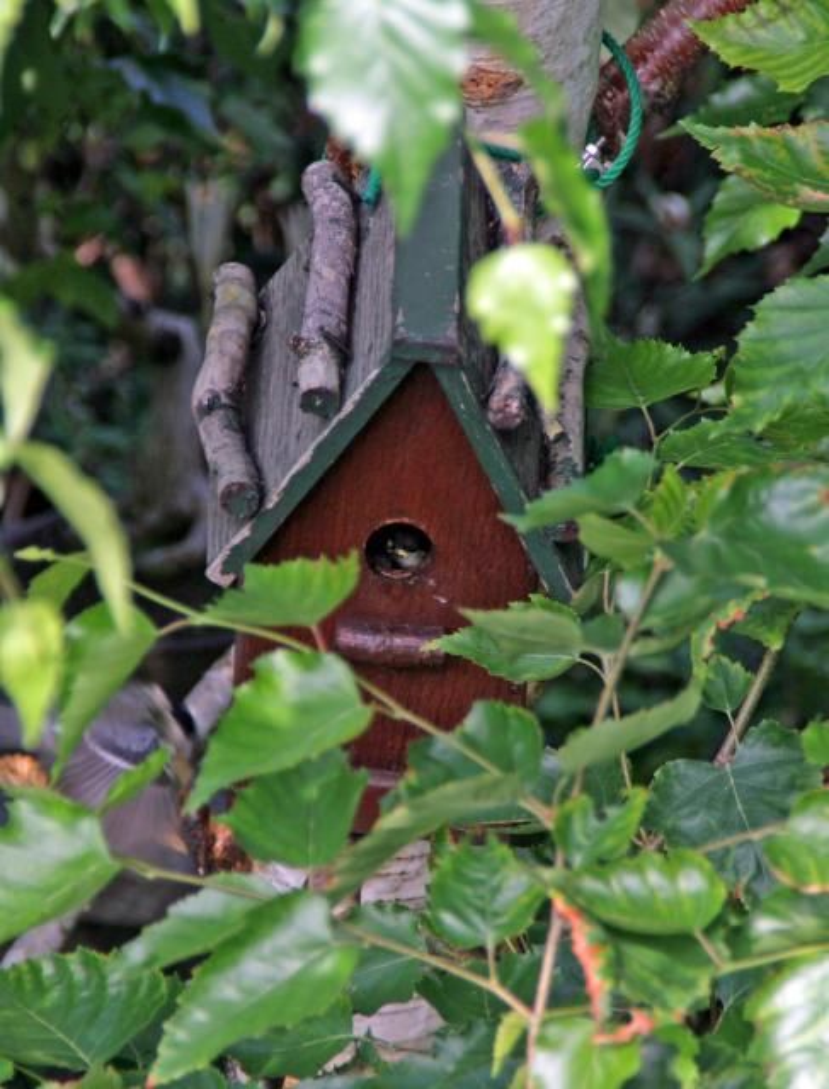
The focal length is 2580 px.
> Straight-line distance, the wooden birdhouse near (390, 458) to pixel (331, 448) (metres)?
Approximately 0.04 m.
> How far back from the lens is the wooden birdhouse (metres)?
Approximately 1.19 m.
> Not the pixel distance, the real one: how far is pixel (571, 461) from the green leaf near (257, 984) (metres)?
Approximately 0.39 m.
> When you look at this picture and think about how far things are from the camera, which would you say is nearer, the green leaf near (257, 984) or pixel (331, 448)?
The green leaf near (257, 984).
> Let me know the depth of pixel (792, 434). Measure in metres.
Approximately 1.09 m.
